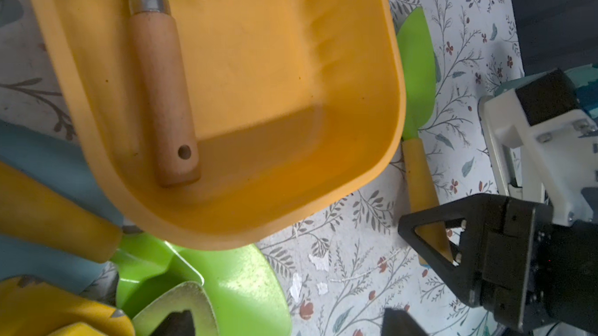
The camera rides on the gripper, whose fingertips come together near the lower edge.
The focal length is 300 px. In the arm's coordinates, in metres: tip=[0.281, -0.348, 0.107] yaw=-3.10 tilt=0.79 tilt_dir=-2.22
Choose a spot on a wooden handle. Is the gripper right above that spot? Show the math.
Wooden handle: pixel (157, 77)
Where the gripper would land: (202, 269)
Gap right in the image ≈ -0.030 m
Gap up in the image ≈ 0.092 m
Image right, in the arm's axes = (cos(yaw), sin(yaw)) = (cos(-3.10), sin(-3.10)) = (-0.999, -0.042)
Image up, in the arm's axes = (-sin(yaw), cos(yaw)) = (0.042, -0.999)
Move = gap right × image right + gap up × image up = -0.030 × (-0.999, -0.042) + 0.092 × (0.042, -0.999) = (0.034, -0.091) m
New position = tip + move = (0.281, -0.348) + (0.034, -0.091) = (0.315, -0.439) m
Length of the move = √(0.034² + (-0.091)²) = 0.097 m
Lined up (within 0.02 m)? 0.097 ≥ 0.02, so no
